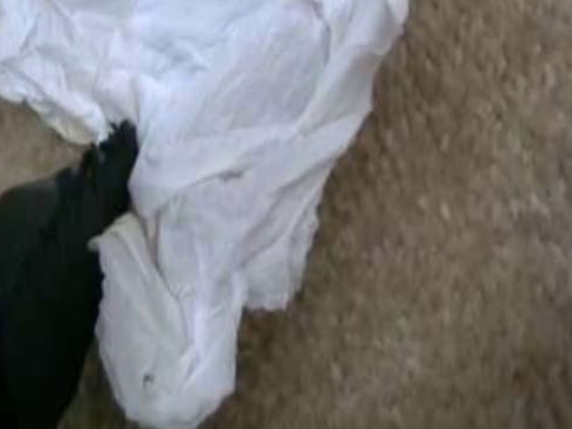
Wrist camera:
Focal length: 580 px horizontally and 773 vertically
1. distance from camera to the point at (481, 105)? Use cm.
13.4
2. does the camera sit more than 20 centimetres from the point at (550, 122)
no
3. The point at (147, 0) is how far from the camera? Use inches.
5.3
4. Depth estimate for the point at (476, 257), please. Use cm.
12.4
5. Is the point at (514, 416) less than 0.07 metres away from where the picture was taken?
no
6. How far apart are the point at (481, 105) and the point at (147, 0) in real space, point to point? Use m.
0.082
